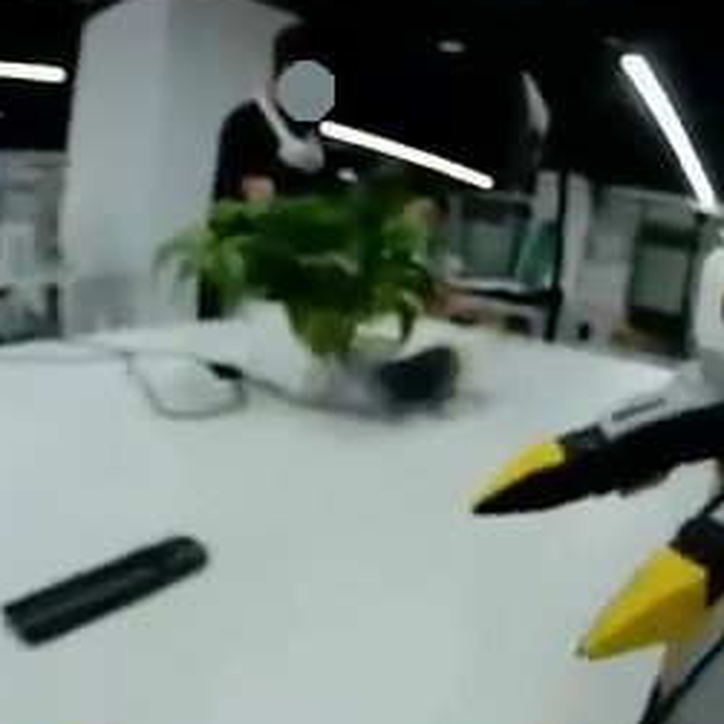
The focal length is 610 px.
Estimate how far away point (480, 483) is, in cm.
60.0
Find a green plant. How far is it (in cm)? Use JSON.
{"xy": [347, 255], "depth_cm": 70.1}
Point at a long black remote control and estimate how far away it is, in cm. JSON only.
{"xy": [53, 612], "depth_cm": 32.3}
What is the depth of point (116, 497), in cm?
49.8
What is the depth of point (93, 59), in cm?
292.1
